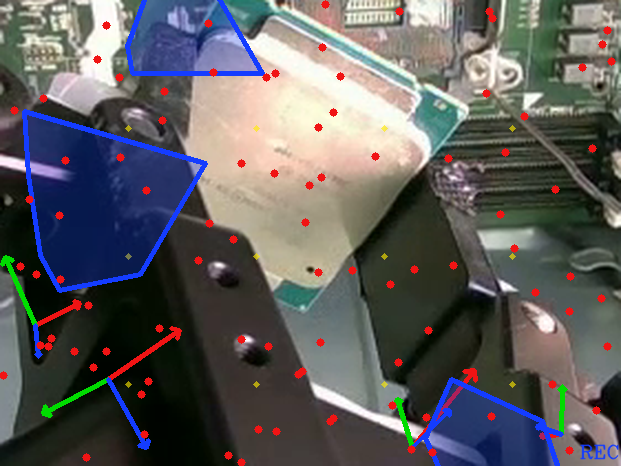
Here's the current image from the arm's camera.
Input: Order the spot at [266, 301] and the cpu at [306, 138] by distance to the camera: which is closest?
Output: the spot at [266, 301]
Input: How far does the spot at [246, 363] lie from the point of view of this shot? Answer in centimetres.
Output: 8 centimeters
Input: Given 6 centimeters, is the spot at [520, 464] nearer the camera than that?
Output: no
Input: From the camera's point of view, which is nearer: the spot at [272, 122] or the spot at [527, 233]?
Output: the spot at [272, 122]
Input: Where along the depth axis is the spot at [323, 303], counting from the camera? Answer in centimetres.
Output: 31 centimeters
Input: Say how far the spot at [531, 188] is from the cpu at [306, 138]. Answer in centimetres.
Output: 19 centimeters
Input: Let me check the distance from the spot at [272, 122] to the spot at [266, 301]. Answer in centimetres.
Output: 7 centimeters
